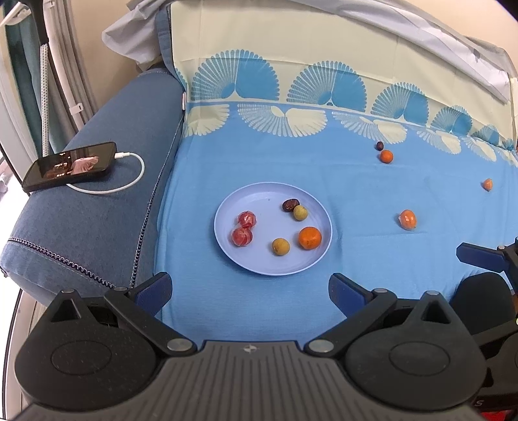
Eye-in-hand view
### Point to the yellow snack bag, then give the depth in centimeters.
yellow snack bag not visible

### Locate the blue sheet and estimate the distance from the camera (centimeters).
x=356, y=181, 50.2 cm

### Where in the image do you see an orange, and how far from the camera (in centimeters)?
x=309, y=238, 37.0 cm

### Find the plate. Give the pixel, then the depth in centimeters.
x=239, y=259, 36.9 cm

